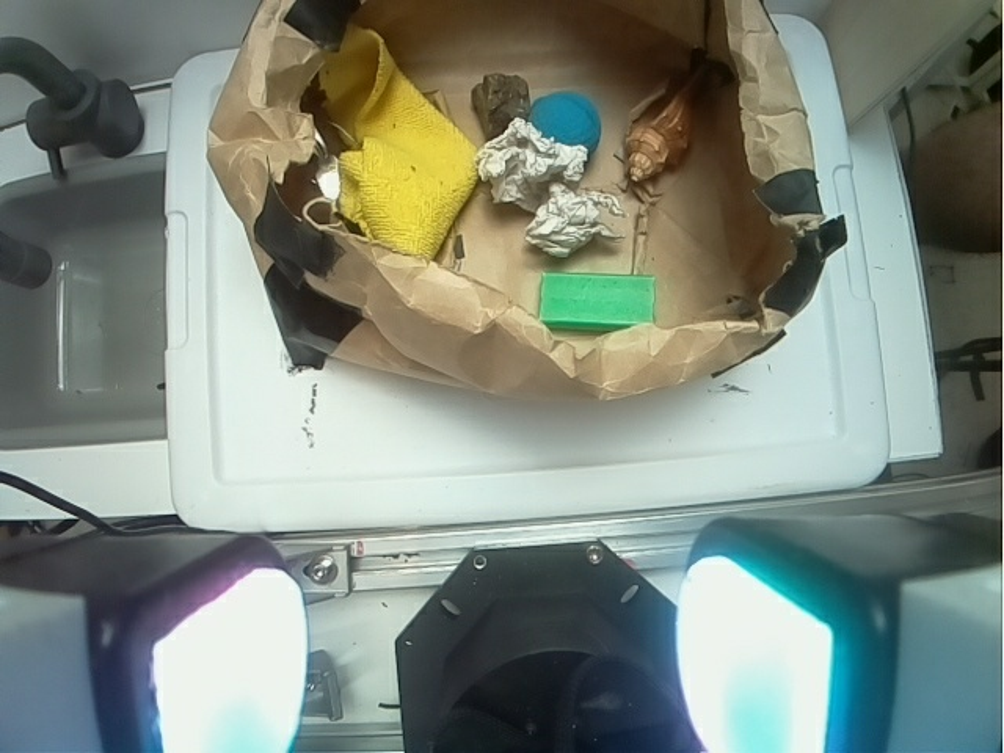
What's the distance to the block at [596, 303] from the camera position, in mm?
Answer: Somewhere near 275 mm.
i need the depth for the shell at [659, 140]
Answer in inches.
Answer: Maybe 10.5 in.
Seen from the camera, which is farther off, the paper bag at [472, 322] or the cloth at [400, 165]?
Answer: The cloth is the farther one.
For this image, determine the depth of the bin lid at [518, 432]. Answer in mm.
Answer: Looks like 290 mm.
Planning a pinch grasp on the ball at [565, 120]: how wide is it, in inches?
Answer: Probably around 1.5 in.
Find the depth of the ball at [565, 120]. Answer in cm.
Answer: Close to 25.9 cm.
